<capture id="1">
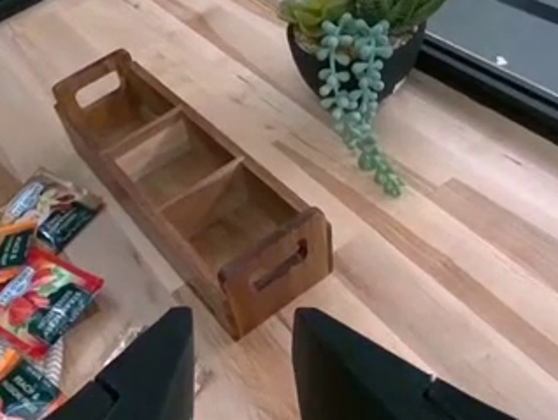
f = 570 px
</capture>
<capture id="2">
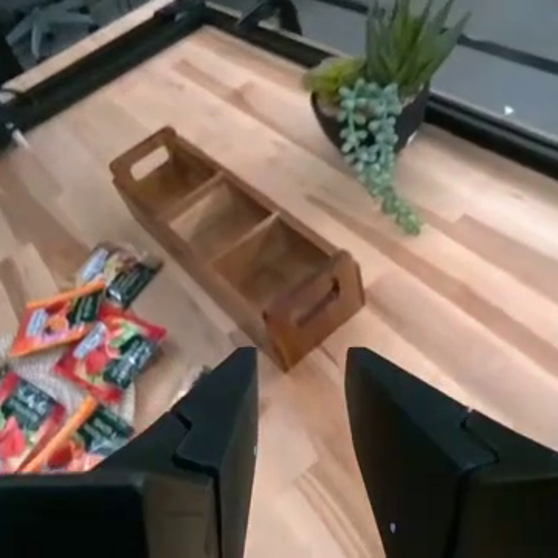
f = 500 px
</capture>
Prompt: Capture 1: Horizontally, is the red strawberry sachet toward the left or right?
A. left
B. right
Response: A

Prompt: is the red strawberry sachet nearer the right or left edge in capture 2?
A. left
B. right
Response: A

